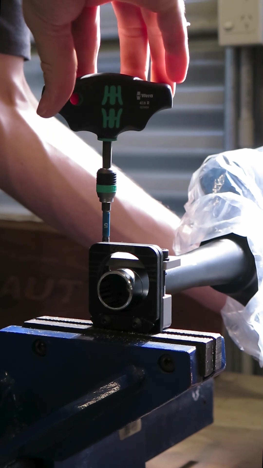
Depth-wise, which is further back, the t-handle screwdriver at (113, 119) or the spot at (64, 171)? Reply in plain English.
The spot at (64, 171) is deeper.
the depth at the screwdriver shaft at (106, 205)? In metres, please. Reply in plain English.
The depth is 0.649 m.
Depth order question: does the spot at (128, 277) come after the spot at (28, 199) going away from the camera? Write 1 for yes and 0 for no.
0
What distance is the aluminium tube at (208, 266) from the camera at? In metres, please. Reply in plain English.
0.653 m, roughly.
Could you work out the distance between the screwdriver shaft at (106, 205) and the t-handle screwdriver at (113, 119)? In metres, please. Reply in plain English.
I'd say 0.066 m.
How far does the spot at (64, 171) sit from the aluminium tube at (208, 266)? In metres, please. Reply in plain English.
I get 0.278 m.
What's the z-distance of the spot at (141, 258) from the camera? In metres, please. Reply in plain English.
It's roughly 0.584 m from the lens.
